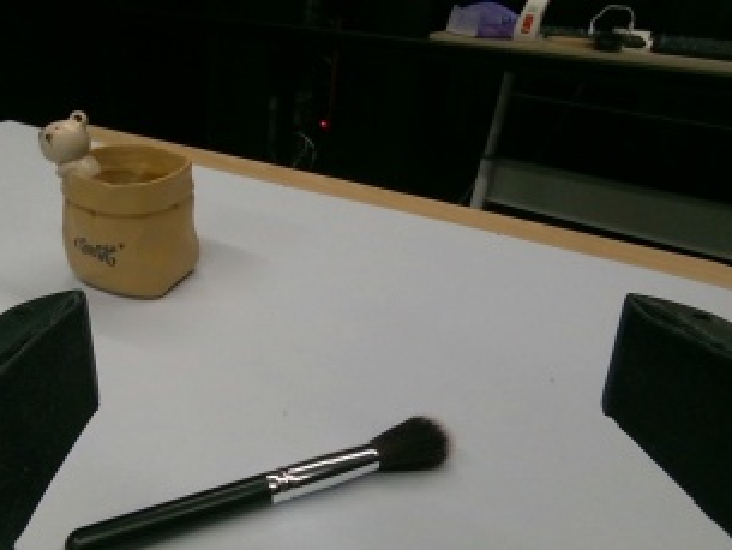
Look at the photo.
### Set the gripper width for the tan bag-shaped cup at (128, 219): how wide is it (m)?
Probably around 0.077 m.

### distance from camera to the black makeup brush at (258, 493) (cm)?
Approximately 19.7 cm.

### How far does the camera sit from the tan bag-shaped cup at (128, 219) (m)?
It's 0.296 m away.

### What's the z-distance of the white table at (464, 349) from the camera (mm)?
296 mm.

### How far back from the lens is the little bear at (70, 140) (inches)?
It's roughly 11.4 in from the lens.

